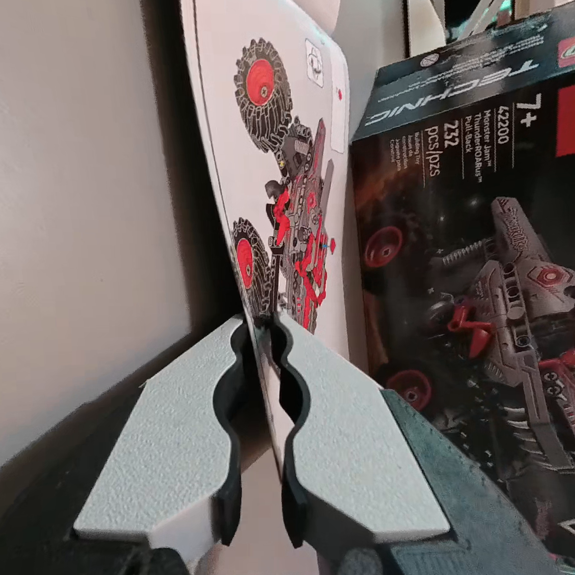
Question: Need to know the nearer one: point (x=442, y=570) or point (x=381, y=361).
Answer: Point (x=442, y=570) is in front.

Question: At what distance from the camera does point (x=382, y=62) appear?
Answer: Around 31.9cm.

Question: Checking: how far is point (x=10, y=381) from my camera right now?
Answer: Around 8.0cm.

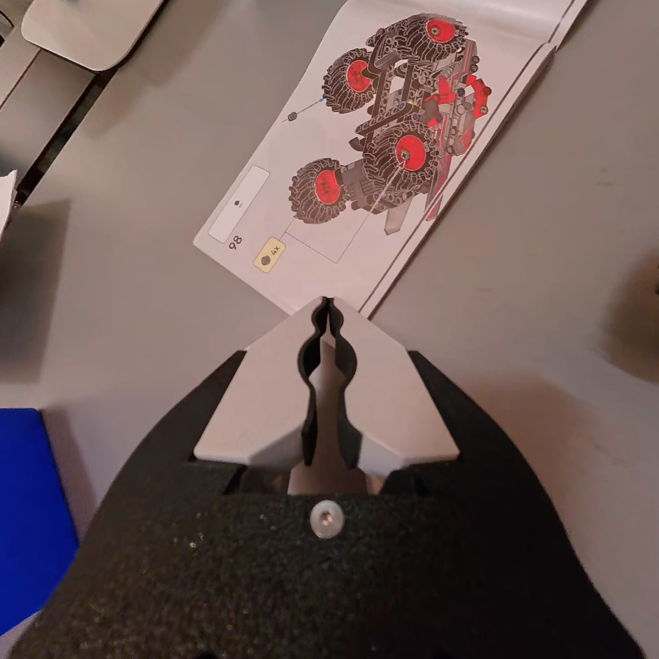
Question: Need to know the nearer one: the grey table at (x=142, y=178) or the instruction booklet at (x=313, y=274).
Answer: The instruction booklet is in front.

Question: At what distance from the camera does point (x=318, y=238) appear?
Answer: Around 16.2cm.

Question: Checking: how far is point (x=164, y=402) from my camera right now?
Answer: Around 17.2cm.

